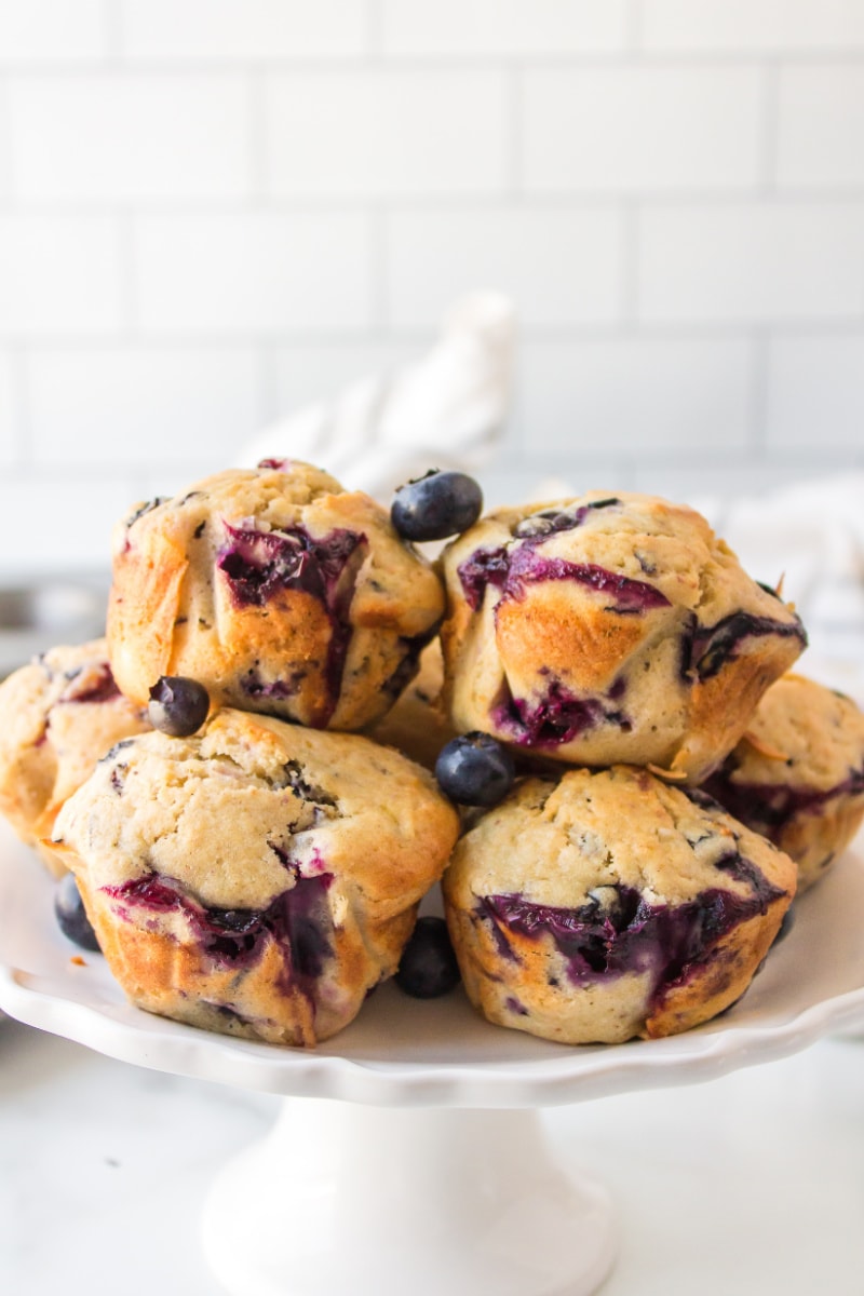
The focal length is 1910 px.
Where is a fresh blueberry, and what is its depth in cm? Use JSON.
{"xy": [436, 505], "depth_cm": 36.3}
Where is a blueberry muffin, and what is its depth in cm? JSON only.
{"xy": [254, 873], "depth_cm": 33.1}
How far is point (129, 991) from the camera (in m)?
0.336
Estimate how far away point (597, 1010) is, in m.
0.335
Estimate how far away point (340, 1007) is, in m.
0.339
